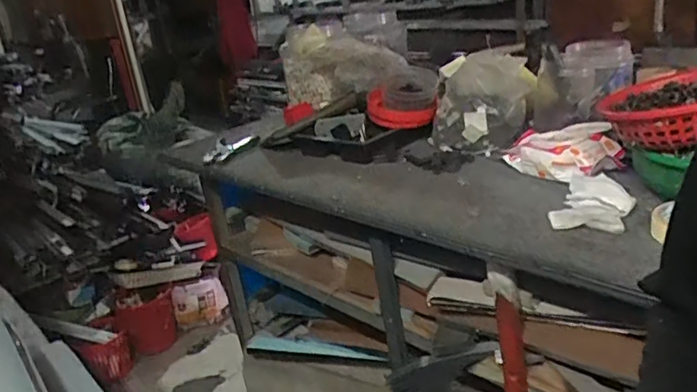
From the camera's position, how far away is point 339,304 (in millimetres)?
1128

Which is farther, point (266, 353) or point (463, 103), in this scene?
point (266, 353)

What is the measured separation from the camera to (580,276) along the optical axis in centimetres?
64.1

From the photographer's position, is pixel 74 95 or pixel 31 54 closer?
pixel 31 54

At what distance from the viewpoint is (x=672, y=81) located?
783 millimetres

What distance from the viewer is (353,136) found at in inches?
43.77

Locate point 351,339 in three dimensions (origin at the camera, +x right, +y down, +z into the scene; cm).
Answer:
(0.7, 30.5, 122.8)

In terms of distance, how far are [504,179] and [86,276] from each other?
1650 millimetres

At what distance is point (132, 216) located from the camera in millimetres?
2132

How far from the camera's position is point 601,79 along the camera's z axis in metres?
1.00

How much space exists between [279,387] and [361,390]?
23.7cm

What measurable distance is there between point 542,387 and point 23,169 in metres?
1.54

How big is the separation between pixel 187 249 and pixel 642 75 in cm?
173.2

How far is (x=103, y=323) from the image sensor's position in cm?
205.3

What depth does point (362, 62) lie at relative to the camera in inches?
43.76

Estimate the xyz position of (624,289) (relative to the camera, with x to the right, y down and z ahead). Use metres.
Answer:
(0.304, 0.104, 0.637)

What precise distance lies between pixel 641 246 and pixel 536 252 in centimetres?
11.7

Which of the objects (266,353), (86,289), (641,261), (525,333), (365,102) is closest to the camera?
(641,261)

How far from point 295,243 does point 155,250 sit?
1119mm

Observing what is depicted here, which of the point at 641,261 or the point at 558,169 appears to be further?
the point at 558,169

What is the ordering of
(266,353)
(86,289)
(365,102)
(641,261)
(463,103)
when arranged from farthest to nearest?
(86,289) → (266,353) → (365,102) → (463,103) → (641,261)

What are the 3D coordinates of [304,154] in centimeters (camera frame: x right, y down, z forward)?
(-8.4, -8.0, 111.2)

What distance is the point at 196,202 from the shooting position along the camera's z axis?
2.41 m
